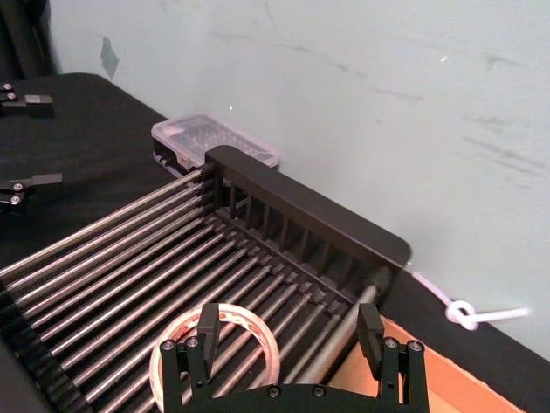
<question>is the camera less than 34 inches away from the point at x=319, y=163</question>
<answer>yes</answer>
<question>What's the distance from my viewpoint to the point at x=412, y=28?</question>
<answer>10.7 inches</answer>
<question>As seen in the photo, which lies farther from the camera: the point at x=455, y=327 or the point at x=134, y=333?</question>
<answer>the point at x=455, y=327</answer>
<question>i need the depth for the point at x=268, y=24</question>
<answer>14.5 inches</answer>
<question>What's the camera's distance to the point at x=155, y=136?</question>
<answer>17.9 inches</answer>
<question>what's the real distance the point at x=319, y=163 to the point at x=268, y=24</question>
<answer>6.3 inches</answer>
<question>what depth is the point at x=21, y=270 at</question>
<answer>9.3 inches</answer>
